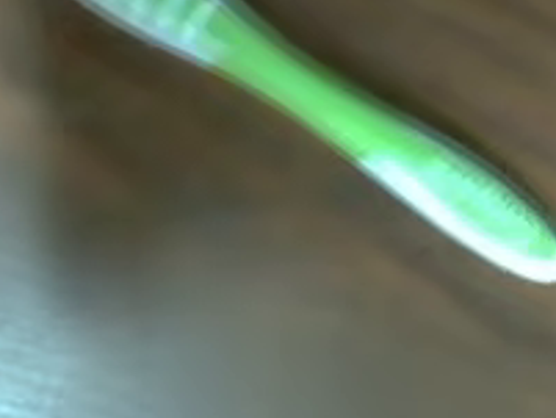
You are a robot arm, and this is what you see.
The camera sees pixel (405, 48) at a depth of 17.7 cm.
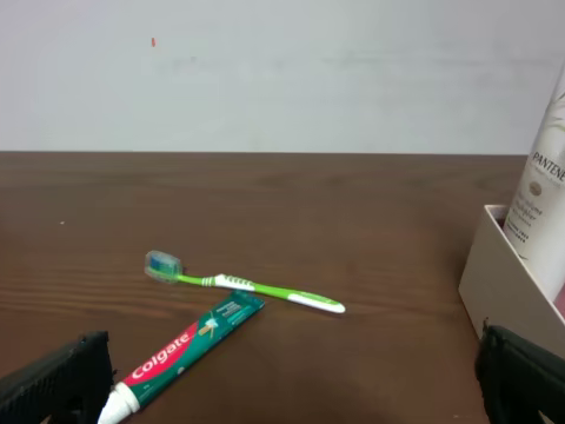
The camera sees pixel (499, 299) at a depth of 26.8 cm.
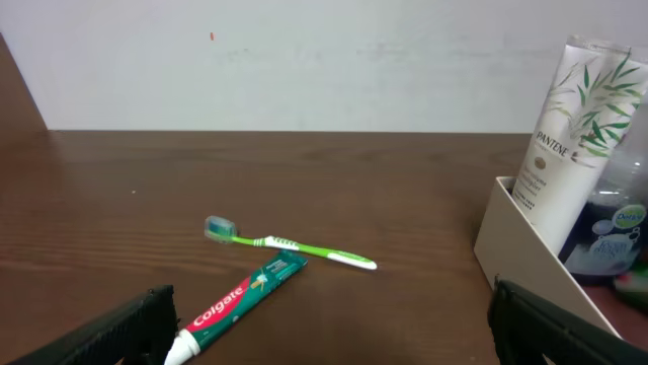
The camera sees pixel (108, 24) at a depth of 53.4 cm.
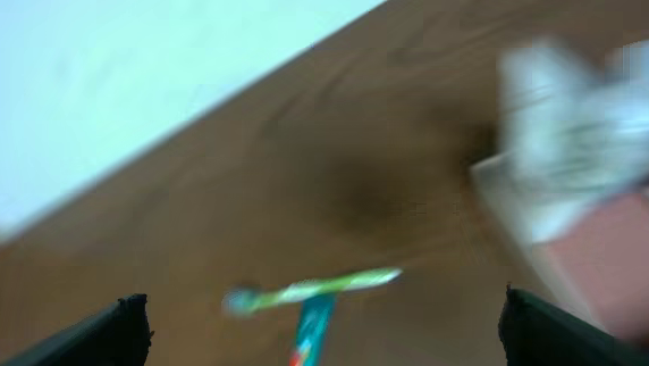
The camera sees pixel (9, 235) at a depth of 63.7 cm.
